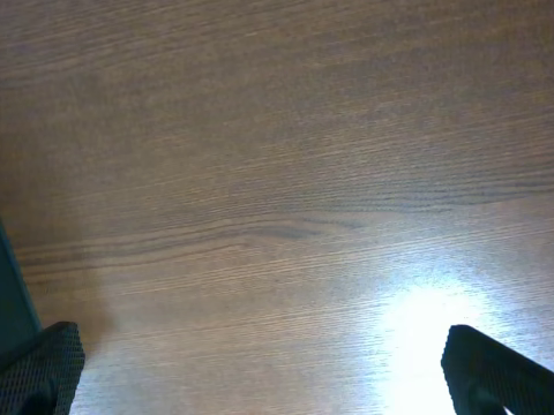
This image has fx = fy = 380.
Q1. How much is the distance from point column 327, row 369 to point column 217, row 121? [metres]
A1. 0.247

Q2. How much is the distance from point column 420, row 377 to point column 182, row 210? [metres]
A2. 0.268

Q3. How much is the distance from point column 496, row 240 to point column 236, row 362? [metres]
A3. 0.257

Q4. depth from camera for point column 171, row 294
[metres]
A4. 0.340

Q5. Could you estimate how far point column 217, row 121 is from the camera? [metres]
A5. 0.308

